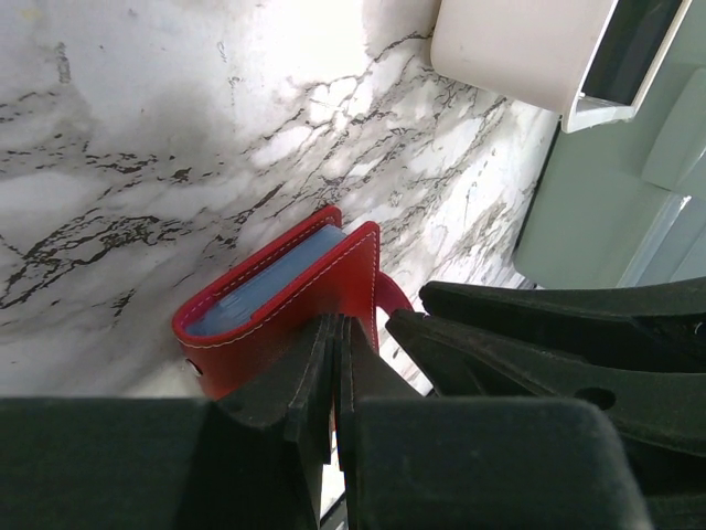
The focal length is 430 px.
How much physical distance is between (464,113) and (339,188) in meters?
0.103

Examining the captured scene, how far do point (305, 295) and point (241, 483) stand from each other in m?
0.088

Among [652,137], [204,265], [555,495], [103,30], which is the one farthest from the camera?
[652,137]

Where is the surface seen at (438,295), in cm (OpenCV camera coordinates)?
(3.3, 1.0, 17.7)

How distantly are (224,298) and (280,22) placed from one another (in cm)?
7.9

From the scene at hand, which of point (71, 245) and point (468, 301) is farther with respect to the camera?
point (468, 301)

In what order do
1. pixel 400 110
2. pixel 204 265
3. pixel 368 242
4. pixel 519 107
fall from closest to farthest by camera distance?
pixel 204 265 → pixel 368 242 → pixel 400 110 → pixel 519 107

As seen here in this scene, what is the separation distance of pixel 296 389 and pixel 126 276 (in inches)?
2.23

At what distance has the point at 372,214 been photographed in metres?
0.195

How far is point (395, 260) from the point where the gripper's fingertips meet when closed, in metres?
0.096

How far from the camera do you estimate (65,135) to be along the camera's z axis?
0.273 feet

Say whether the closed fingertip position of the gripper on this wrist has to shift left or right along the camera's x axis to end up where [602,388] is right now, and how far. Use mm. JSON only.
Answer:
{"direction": "right", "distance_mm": 70}

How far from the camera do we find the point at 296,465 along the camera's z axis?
0.068 meters

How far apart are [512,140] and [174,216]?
0.271 m

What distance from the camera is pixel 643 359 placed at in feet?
0.429

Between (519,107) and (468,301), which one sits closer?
(468,301)

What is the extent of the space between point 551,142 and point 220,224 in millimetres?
384

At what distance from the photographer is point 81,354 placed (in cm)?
10.7

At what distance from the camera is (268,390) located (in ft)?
0.267

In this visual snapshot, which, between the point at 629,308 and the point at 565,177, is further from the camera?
the point at 565,177

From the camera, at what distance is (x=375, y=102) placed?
0.524ft

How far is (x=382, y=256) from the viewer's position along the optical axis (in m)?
0.223

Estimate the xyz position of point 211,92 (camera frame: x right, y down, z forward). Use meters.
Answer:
(-0.035, -0.043, 0.104)

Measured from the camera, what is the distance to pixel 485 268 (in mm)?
427

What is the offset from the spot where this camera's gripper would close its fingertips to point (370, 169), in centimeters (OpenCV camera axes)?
(1.2, -6.0, 2.8)

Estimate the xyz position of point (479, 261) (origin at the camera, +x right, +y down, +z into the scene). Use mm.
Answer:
(111, -8, 392)

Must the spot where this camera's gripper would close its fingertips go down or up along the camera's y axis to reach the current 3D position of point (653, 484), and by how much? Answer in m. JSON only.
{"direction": "down", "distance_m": 0.031}
